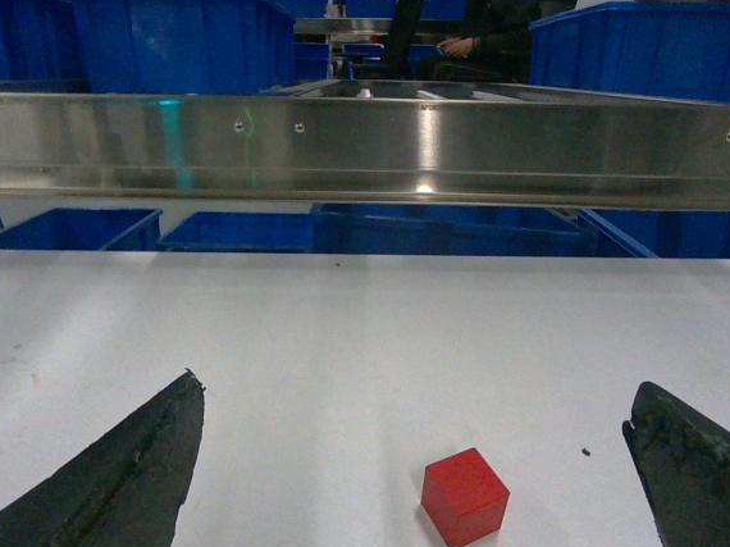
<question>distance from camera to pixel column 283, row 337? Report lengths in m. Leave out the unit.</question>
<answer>0.453</answer>
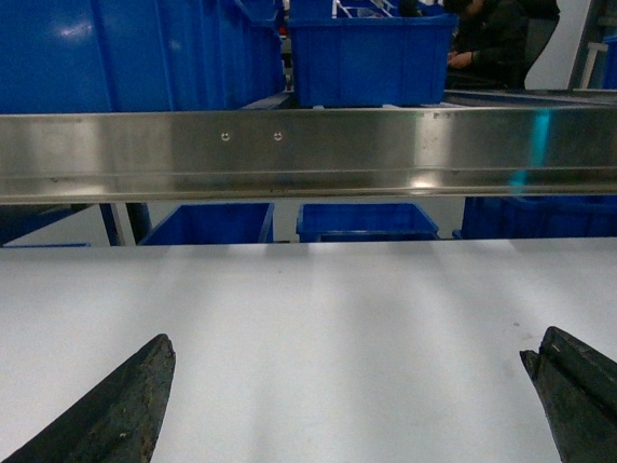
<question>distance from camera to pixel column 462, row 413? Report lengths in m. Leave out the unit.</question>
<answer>0.333</answer>
